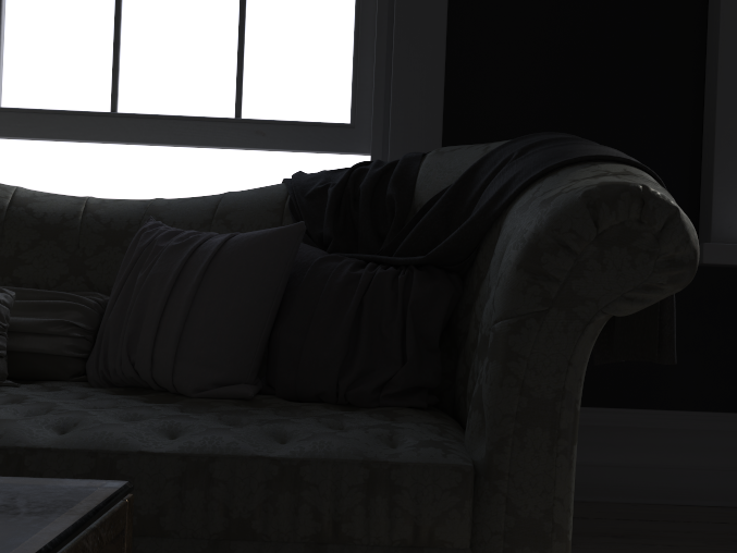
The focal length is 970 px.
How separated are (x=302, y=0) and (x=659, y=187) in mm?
1864

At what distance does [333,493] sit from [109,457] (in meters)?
0.41

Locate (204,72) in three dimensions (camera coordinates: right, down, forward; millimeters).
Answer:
(-569, -709, 3390)

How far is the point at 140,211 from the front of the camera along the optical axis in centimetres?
282

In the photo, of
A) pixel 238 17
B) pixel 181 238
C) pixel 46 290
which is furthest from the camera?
pixel 238 17

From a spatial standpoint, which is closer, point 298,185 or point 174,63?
point 298,185

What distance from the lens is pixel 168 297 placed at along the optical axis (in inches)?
92.9

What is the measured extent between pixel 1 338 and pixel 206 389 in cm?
53

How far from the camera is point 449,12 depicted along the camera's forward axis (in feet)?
11.2

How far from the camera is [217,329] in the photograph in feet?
7.54

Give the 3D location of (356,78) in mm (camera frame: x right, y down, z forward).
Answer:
(-40, -684, 3355)

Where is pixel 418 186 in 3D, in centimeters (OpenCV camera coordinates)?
(13, -24, 258)

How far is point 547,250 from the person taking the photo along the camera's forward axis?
173cm

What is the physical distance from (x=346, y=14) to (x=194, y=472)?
2.08 meters

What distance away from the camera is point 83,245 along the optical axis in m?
2.75

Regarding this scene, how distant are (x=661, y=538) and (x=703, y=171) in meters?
1.29

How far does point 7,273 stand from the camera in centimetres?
270

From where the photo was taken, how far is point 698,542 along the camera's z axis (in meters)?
2.84

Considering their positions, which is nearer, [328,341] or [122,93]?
[328,341]

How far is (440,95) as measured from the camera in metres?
3.26

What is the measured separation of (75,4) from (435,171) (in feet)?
5.26

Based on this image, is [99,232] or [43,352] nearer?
[43,352]

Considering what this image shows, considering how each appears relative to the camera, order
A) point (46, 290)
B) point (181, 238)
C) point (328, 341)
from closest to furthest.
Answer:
point (328, 341) → point (181, 238) → point (46, 290)
